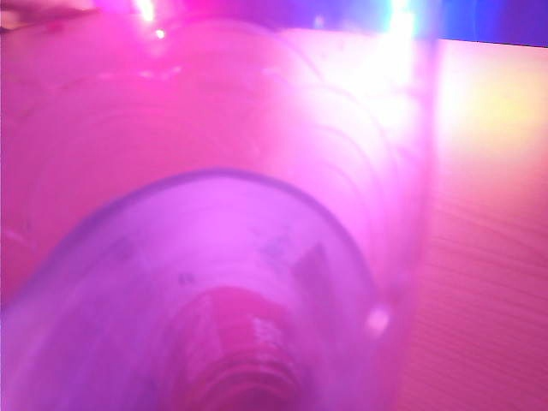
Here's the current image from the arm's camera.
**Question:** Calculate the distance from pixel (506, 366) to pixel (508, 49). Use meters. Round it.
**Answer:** Close to 0.44 meters.

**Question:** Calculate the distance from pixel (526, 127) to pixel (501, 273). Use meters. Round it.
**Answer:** Close to 0.18 meters.

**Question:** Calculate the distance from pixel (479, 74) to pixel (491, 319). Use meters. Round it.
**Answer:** Close to 0.33 meters.

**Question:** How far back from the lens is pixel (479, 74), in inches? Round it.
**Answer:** Looks like 17 inches.

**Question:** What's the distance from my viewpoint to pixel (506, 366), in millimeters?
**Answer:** The depth is 175 millimeters.

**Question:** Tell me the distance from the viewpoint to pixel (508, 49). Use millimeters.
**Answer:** I'd estimate 481 millimeters.

